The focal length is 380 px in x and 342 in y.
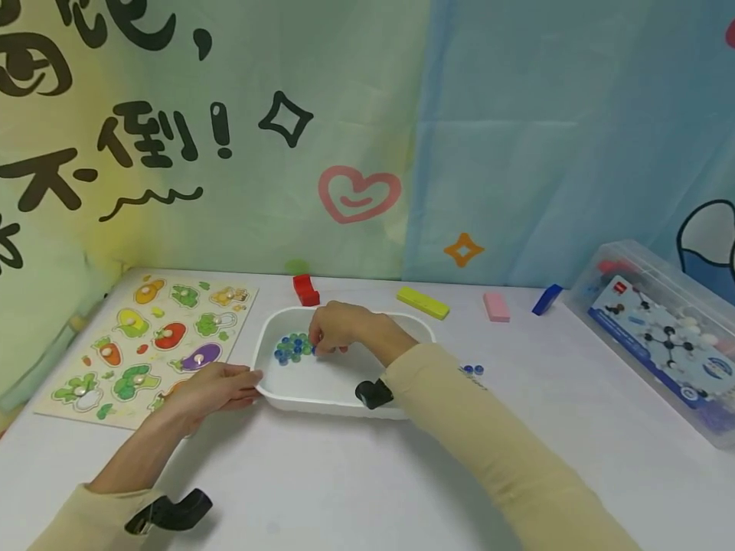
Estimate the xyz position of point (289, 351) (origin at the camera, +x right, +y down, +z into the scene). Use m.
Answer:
(-0.117, 0.128, 0.559)

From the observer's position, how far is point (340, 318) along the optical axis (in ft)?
1.55

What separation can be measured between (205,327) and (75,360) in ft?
0.61

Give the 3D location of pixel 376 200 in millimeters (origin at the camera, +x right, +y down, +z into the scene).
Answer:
(12, -126, 575)

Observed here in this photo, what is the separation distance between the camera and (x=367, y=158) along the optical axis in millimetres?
525

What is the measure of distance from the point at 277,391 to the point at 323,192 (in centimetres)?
32.4

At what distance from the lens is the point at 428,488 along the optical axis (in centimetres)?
44.4

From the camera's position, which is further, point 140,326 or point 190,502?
point 140,326

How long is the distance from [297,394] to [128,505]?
23.0 cm

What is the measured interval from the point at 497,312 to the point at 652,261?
8.61 inches

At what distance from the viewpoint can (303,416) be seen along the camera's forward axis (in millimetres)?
492

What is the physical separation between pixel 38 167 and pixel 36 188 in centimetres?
3.1

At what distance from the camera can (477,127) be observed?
48.3 cm

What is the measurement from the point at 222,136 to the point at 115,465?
430mm

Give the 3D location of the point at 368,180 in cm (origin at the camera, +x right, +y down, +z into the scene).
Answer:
(0.0, -15.1, 54.5)

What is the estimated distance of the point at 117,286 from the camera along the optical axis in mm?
633

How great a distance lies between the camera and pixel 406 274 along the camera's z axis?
2.302ft

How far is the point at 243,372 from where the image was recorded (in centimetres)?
45.3

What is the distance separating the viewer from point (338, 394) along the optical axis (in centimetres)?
50.6

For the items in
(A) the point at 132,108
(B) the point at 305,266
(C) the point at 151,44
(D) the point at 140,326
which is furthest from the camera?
(B) the point at 305,266

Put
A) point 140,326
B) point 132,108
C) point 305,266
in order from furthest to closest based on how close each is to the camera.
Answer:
point 305,266, point 140,326, point 132,108

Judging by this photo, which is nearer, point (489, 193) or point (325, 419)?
point (325, 419)
